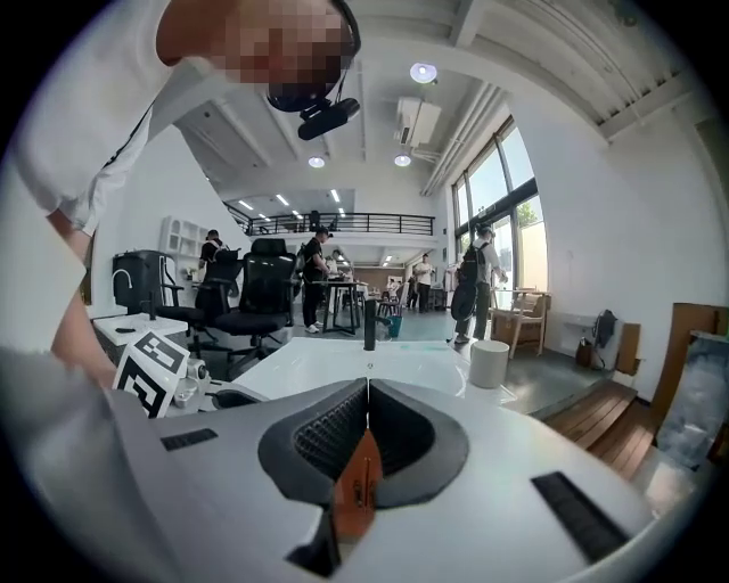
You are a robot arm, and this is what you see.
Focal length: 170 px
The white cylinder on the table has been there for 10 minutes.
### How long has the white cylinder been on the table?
10 minutes

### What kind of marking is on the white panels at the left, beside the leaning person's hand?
Black-and-white square marker patterns

### i need the depth for the point near (x=370, y=325)
Give it in metres.
~0.60 meters

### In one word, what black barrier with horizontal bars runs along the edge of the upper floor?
Railing

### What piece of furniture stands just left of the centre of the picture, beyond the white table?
It is a black office chair with wheels.

